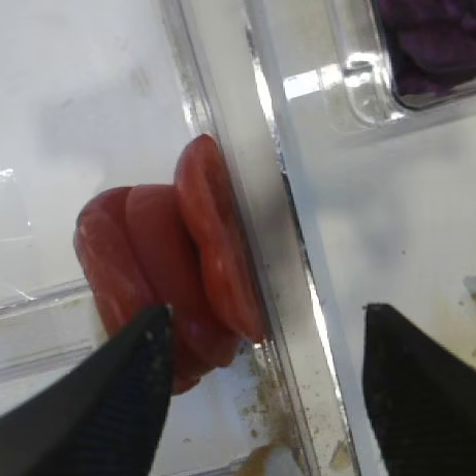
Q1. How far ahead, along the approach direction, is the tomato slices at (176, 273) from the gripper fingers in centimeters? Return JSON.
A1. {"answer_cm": 4.8}

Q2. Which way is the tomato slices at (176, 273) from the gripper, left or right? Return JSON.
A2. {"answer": "left"}

